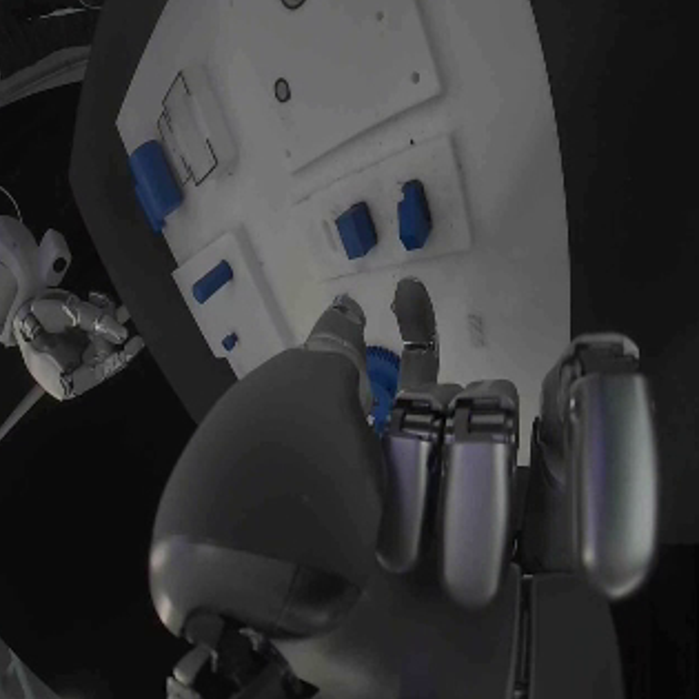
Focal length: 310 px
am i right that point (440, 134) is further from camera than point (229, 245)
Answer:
No
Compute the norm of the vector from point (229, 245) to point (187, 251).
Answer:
3.9 inches
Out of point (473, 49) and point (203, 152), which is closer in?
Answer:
Point (473, 49)
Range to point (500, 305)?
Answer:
6.5 inches
